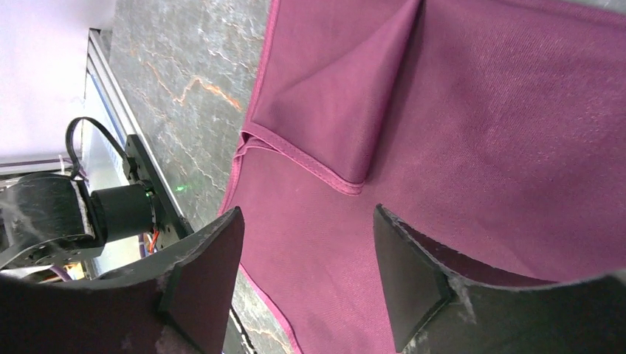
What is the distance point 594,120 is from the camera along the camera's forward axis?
11.4 centimetres

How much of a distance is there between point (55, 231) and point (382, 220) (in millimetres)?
313

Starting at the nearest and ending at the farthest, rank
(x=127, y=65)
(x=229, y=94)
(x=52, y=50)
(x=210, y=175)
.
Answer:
(x=229, y=94) < (x=210, y=175) < (x=127, y=65) < (x=52, y=50)

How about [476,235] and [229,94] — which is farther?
[229,94]

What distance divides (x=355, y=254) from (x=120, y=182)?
44.3 cm

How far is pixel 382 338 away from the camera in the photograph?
0.641 feet

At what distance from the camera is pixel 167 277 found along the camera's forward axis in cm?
7.2

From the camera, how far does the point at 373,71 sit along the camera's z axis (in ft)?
0.509

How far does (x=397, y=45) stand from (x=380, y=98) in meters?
0.025

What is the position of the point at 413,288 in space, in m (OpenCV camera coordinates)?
(0.030, 0.032, 0.093)

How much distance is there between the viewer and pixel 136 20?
14.70 inches

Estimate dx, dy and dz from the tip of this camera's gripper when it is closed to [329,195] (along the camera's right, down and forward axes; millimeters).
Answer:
(13, -6, 57)

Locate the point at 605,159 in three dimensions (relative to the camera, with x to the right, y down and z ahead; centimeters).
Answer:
(10.6, -0.7, 11.4)

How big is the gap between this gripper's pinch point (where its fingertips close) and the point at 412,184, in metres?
0.058

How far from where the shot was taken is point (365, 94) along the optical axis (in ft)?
0.526

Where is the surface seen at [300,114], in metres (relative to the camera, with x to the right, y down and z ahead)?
(-0.007, -0.040, 0.201)

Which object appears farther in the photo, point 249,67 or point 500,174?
point 249,67

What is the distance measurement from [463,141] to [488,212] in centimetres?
3.4

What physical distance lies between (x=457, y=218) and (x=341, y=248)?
79 millimetres

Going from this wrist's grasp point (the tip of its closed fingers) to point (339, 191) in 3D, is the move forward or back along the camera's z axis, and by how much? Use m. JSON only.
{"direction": "forward", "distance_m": 0.050}

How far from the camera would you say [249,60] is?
24.2 cm

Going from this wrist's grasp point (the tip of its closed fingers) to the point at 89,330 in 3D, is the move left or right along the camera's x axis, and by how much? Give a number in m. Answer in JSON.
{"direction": "left", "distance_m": 0.034}

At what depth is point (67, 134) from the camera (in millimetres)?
352

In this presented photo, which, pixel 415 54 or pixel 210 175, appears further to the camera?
pixel 210 175

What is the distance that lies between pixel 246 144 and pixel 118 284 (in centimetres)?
19.3

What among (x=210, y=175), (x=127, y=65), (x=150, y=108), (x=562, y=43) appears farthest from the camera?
(x=127, y=65)

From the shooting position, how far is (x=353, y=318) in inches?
8.21
